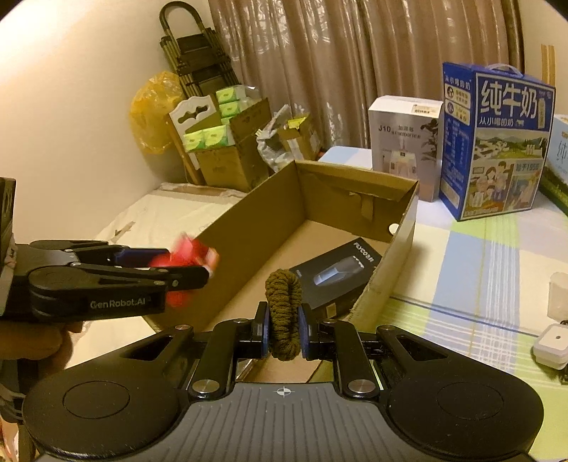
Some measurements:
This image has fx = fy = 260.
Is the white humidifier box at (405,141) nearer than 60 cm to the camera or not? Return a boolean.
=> true
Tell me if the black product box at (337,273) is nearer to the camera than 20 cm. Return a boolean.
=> false
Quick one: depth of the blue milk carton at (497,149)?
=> 31.3 cm
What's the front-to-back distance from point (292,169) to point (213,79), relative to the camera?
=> 112.0 cm
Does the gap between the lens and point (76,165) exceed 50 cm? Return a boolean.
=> true
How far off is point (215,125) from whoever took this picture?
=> 130.9 cm
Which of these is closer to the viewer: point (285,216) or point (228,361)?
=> point (228,361)
